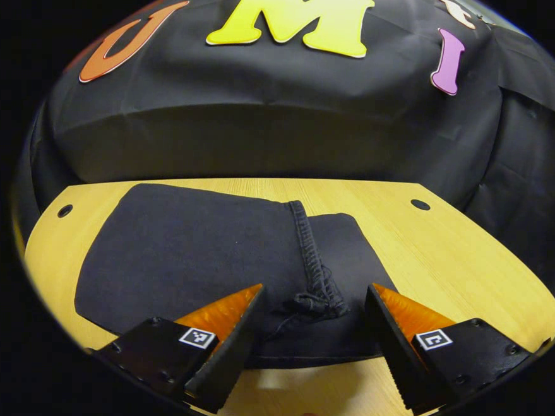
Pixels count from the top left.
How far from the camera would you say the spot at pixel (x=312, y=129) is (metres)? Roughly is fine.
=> About 0.36 m.
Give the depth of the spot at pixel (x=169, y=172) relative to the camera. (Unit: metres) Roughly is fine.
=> About 0.36 m.
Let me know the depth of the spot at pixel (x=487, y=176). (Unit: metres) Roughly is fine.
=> About 0.38 m.
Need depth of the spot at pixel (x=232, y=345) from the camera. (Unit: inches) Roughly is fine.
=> About 3 in.
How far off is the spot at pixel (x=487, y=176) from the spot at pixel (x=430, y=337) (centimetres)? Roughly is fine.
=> About 72 cm.
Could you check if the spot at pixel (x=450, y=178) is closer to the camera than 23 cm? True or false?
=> False.
